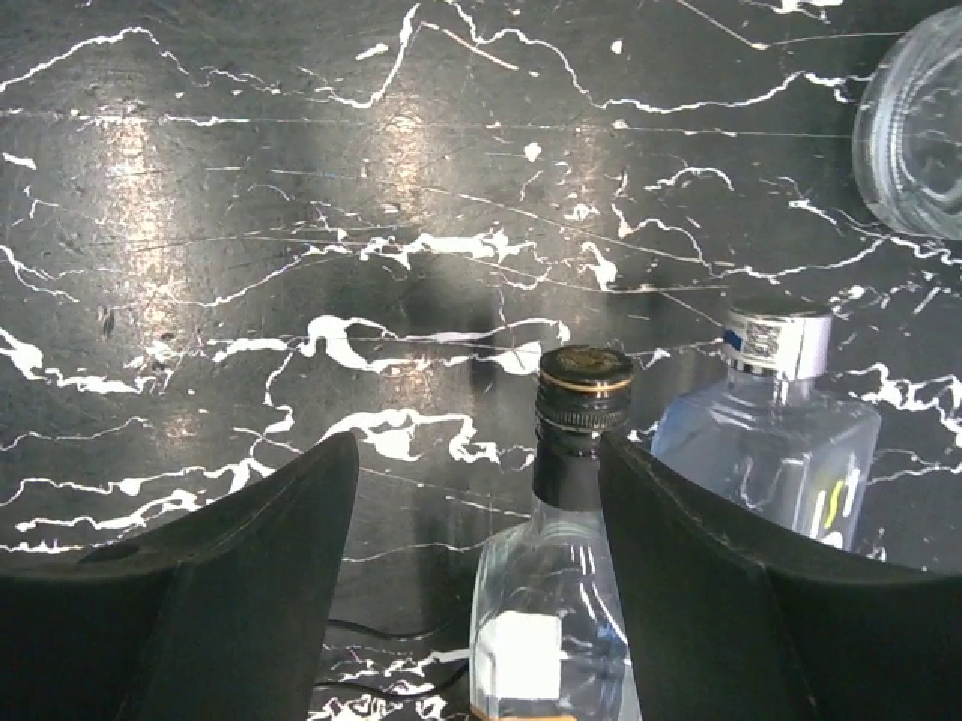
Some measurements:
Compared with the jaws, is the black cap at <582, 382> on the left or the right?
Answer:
I'm going with right.
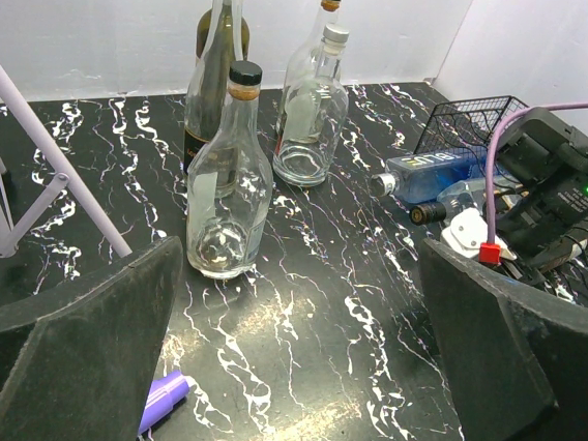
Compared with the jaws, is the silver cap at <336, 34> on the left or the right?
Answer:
I'm going with right.
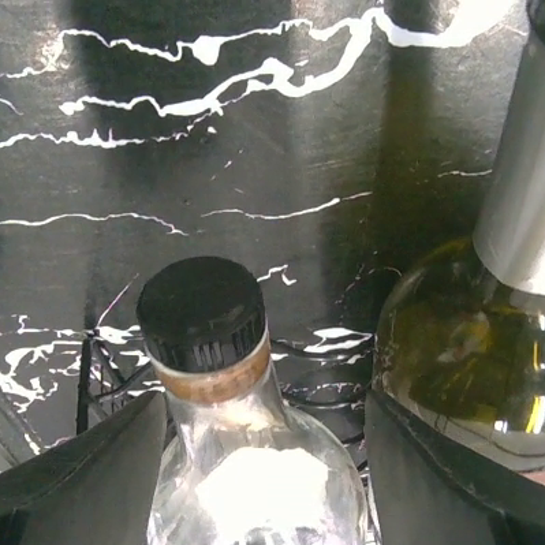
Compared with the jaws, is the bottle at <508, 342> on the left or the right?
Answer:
I'm going with right.
